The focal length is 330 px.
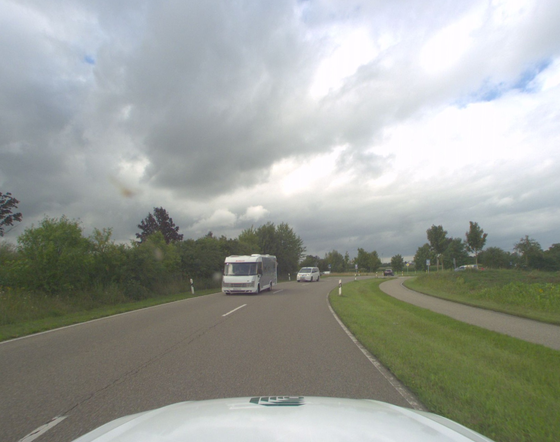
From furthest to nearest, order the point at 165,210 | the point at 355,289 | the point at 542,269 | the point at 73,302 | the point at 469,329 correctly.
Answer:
the point at 542,269 > the point at 165,210 > the point at 355,289 > the point at 73,302 > the point at 469,329

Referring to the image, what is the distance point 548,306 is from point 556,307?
0.32 metres

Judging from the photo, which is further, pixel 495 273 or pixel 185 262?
pixel 495 273

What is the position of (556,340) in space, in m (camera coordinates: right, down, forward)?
(6.17, 2.64, 7.26)

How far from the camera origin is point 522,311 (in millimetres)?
11521

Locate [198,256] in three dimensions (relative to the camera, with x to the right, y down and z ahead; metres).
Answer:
(-7.15, 3.10, 28.84)

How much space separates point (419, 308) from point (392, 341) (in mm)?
6855

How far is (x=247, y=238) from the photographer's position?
150 ft

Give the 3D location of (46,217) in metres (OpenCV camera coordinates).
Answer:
(-9.95, -0.13, 14.07)

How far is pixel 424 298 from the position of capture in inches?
713

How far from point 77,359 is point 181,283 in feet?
61.0

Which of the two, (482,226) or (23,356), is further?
(482,226)

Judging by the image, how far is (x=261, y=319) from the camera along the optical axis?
10.0m

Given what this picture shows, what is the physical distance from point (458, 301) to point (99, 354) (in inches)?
640

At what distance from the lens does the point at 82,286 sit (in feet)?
49.7

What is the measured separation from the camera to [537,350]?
608 cm

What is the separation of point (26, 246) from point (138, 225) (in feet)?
80.5

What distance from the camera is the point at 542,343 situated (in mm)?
6531

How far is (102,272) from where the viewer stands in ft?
56.1

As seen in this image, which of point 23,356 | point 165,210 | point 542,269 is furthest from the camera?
point 542,269

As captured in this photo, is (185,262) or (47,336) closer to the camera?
(47,336)

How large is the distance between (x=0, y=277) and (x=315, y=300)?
43.6 ft

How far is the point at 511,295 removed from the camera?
14.6 metres
